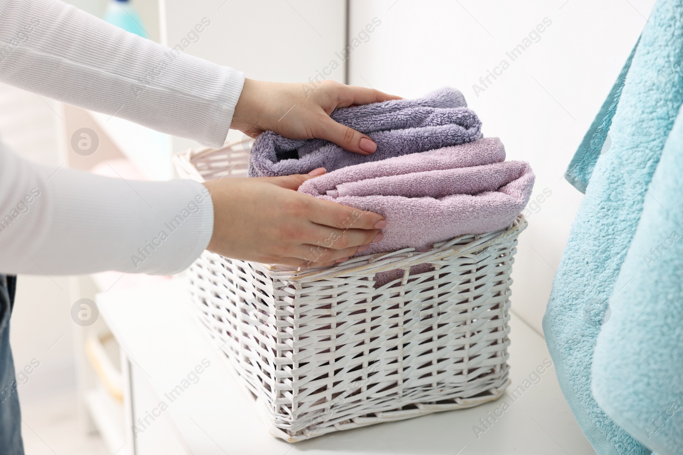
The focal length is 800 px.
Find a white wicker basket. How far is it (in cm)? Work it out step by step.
Location: (358, 327)
Opposite edges: (197, 308), (509, 343)
Apparent size = √((509 − 197)² + (343 − 308)²) = 314 px
Real size ≈ 33.9 cm
Depth = focal length × real size / apparent size = 800 × 33.9 / 314 = 86.4 cm
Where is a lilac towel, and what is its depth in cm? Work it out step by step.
Location: (433, 193)
Opposite edges: (300, 191), (532, 187)
Apparent size = √((532 − 300)² + (191 − 187)²) = 232 px
Real size ≈ 23.4 cm
Depth = focal length × real size / apparent size = 800 × 23.4 / 232 = 80.7 cm
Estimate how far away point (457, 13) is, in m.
1.070
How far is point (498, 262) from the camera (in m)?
0.880
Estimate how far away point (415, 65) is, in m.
1.181
